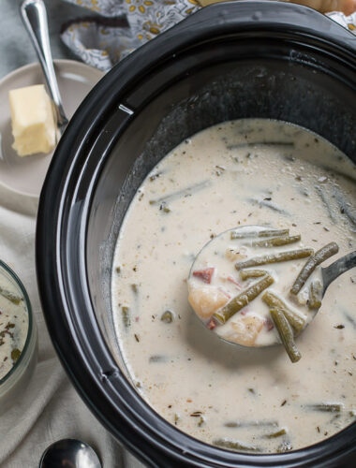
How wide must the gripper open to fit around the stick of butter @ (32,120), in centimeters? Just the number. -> 3.1
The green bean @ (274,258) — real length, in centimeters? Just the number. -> 5.1
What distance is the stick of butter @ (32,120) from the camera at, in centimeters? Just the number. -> 76.9
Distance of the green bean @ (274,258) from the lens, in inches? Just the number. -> 26.0
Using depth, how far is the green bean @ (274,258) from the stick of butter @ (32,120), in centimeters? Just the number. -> 22.5
